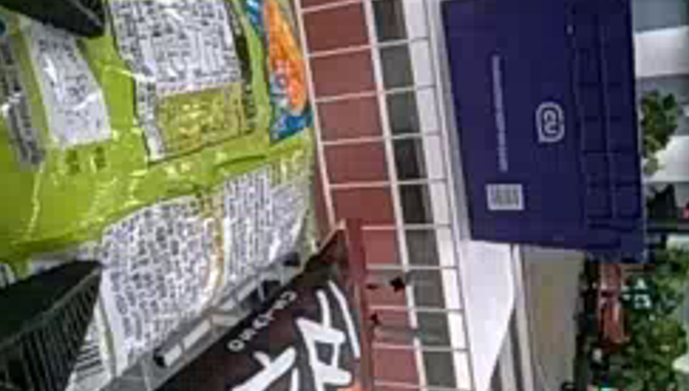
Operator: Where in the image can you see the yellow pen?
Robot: I don't see a yellow pen.
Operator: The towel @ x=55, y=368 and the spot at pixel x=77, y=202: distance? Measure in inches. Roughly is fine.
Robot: This photo doesn't show any towel.
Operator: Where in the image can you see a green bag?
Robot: x=63, y=120
